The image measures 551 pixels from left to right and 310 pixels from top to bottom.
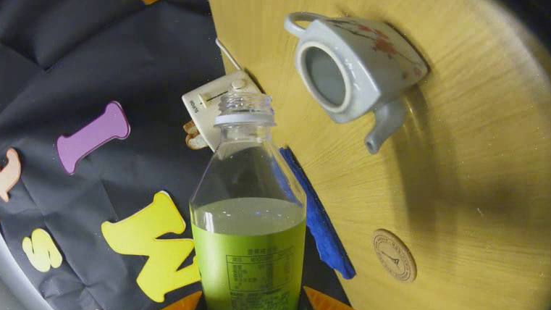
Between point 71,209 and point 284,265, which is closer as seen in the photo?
point 284,265

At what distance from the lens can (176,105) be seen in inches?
24.32

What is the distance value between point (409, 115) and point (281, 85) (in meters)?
0.258

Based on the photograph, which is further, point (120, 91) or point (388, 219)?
point (120, 91)

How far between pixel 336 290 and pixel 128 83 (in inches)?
37.93

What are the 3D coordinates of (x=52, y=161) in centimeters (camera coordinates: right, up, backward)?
(-76.7, 2.4, -52.8)

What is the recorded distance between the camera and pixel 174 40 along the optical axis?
22.00 inches

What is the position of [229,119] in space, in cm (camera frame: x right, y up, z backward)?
(-2.1, 1.9, -10.7)

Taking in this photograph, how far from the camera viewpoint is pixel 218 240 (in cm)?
8.9

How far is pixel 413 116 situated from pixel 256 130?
0.142 m

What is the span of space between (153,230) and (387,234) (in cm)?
59.4

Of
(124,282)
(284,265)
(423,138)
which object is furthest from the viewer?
(124,282)

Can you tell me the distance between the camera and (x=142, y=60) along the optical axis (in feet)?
1.778

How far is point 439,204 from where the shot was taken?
0.175 m

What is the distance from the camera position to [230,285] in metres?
0.087

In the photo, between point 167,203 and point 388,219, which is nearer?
point 388,219

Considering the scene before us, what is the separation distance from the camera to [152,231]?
0.560 metres

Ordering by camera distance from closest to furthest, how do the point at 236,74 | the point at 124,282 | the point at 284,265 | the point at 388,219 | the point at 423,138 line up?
1. the point at 284,265
2. the point at 423,138
3. the point at 388,219
4. the point at 236,74
5. the point at 124,282

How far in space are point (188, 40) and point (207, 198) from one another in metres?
0.669

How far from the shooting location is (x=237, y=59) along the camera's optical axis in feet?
1.659

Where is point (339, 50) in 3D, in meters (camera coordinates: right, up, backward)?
(0.038, 0.070, -0.119)

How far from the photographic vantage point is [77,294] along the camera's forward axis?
49.4cm

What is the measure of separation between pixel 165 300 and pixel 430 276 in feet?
2.463
